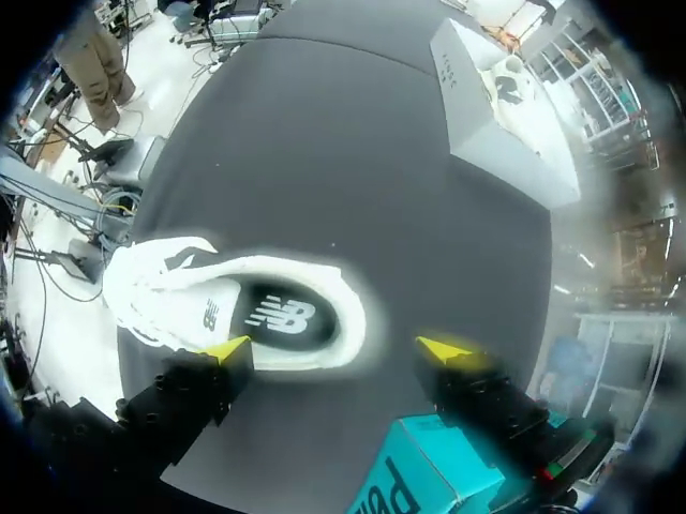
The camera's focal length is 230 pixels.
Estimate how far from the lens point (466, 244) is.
26.6 cm.

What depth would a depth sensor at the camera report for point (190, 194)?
22.4 cm.

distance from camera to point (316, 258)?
23.9 cm.

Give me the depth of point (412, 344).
24.4 cm.

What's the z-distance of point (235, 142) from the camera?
23.7 cm.

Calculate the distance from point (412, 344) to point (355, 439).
15.0 cm.

